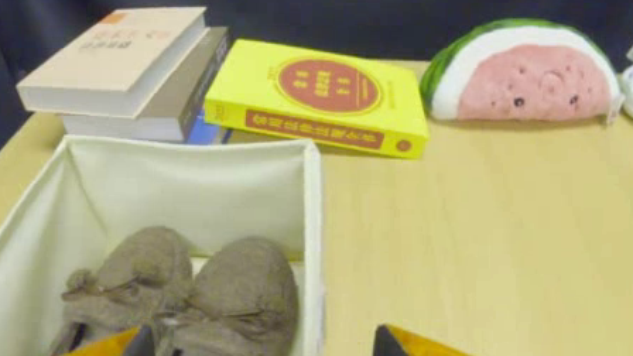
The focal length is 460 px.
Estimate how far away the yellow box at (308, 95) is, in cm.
56.6
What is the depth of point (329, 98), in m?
0.54
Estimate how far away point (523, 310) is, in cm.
33.1
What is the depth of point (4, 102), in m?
0.90
